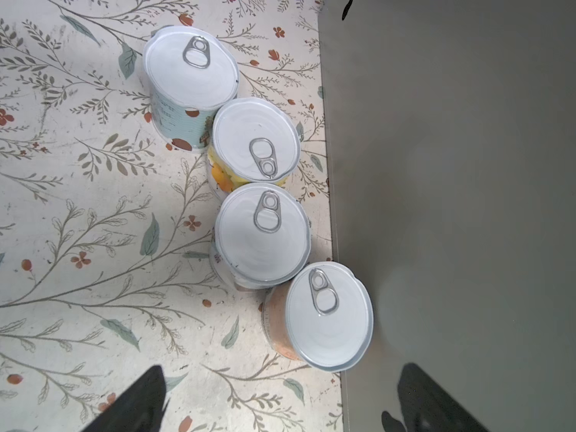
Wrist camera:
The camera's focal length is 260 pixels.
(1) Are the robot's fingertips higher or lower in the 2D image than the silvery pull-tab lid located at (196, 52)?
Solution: lower
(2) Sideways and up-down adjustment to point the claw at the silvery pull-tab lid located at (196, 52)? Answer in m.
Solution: left 0.069 meters, then up 0.116 meters
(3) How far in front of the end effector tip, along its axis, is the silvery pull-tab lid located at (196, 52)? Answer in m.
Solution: 0.196 meters
